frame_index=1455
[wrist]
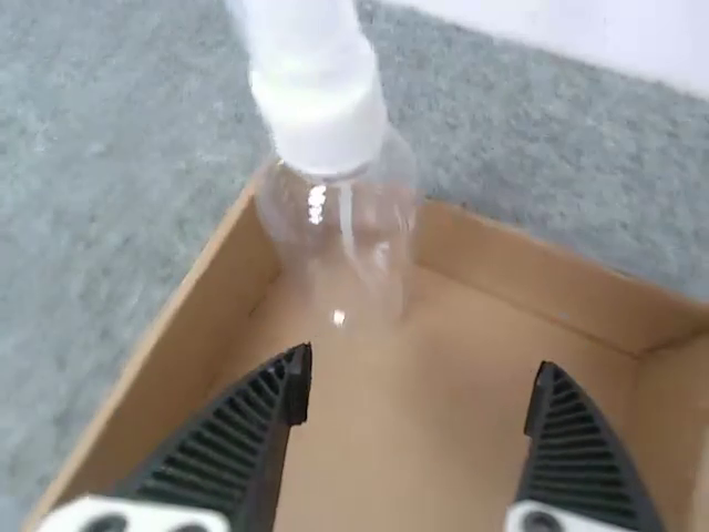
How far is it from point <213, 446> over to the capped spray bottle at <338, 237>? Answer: 5.2 cm
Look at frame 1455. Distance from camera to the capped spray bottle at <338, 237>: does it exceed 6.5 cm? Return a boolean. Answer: True
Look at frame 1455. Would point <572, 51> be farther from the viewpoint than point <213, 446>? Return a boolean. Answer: True
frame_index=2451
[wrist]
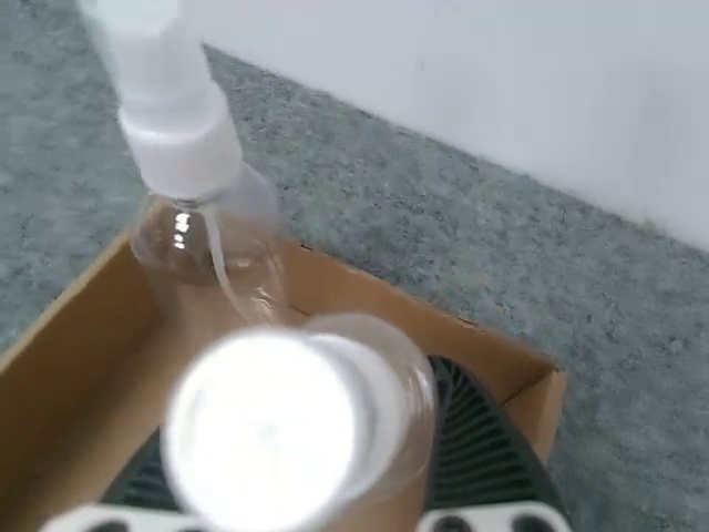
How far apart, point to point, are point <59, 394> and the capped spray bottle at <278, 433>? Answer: 15.0 cm
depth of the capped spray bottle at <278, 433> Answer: 6.6 cm
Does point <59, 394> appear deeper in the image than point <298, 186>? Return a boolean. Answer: False
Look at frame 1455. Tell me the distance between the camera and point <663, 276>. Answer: 20.2 cm
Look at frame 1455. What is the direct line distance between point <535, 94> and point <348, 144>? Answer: 17.9 cm
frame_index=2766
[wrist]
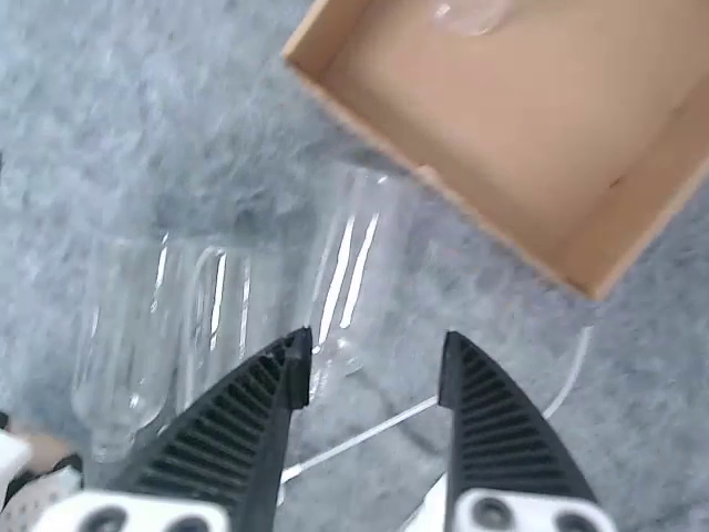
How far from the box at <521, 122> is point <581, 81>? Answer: 3.5 cm
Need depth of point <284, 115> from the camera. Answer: 24.6 cm
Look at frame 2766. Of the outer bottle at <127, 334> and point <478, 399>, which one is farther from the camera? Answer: The outer bottle at <127, 334>
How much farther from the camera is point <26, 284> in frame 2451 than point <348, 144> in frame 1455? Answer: 13.1 cm
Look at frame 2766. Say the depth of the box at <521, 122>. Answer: 24.8 cm
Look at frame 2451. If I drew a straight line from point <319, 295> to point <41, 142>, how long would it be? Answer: 18.4 cm
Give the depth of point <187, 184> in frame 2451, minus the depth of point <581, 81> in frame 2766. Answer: -13.2 cm
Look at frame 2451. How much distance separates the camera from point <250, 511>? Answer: 6.5 cm
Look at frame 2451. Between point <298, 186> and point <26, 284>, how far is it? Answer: 13.8 cm
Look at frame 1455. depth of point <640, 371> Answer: 18.3 cm
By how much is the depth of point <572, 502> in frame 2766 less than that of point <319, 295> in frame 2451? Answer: 13.6 cm
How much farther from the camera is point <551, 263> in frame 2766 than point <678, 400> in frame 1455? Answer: 9.7 cm
